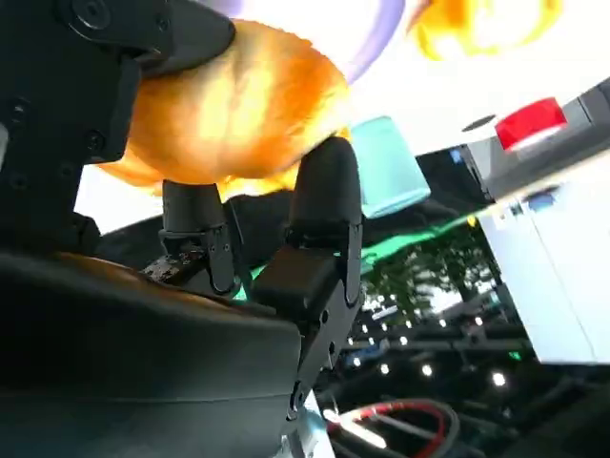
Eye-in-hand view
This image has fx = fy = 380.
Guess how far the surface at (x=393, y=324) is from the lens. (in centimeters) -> 444.5 centimeters
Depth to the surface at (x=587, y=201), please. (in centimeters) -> 177.1 centimeters
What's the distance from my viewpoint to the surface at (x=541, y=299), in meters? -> 2.169 meters
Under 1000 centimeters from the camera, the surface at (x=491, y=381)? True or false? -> True
